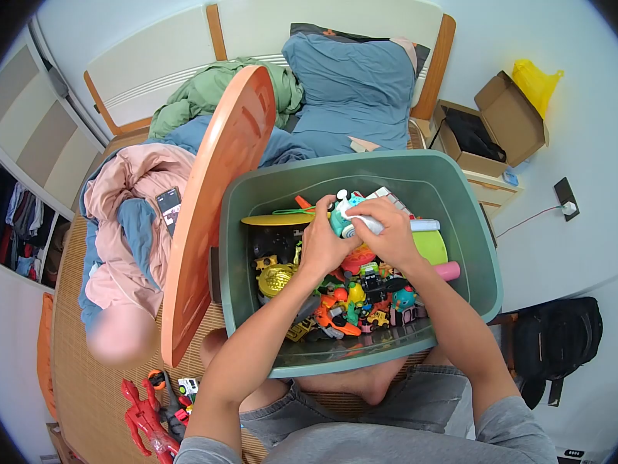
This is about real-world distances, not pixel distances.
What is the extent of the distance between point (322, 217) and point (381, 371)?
0.408 metres

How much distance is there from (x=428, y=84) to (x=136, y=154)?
989mm

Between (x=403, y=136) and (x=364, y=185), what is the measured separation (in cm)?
32.0

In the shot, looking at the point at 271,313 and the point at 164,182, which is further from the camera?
the point at 164,182

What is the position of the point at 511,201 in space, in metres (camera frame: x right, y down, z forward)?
(0.825, -0.138, 0.708)

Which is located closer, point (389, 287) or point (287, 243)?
point (389, 287)

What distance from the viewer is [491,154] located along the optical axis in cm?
62.9

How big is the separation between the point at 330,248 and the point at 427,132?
73.6 cm

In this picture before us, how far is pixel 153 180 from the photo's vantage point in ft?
1.847

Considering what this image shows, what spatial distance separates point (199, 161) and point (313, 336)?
0.472 m

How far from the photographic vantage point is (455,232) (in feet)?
1.531

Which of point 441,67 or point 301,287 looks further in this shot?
point 441,67

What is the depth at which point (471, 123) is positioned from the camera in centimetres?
69.5

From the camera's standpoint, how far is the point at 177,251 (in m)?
0.254

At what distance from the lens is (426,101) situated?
0.733 meters

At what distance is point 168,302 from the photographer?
270 mm

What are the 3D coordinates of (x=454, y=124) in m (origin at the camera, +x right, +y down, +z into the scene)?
(0.530, -0.402, 0.691)

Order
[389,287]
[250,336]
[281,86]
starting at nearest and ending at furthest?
1. [250,336]
2. [389,287]
3. [281,86]

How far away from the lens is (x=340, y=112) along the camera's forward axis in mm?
698

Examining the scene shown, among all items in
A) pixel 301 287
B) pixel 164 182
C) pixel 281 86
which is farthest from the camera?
pixel 281 86

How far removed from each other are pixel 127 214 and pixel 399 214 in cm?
64.5

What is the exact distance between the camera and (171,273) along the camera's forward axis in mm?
260

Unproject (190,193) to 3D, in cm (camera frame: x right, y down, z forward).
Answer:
(-13.4, -4.4, 24.4)
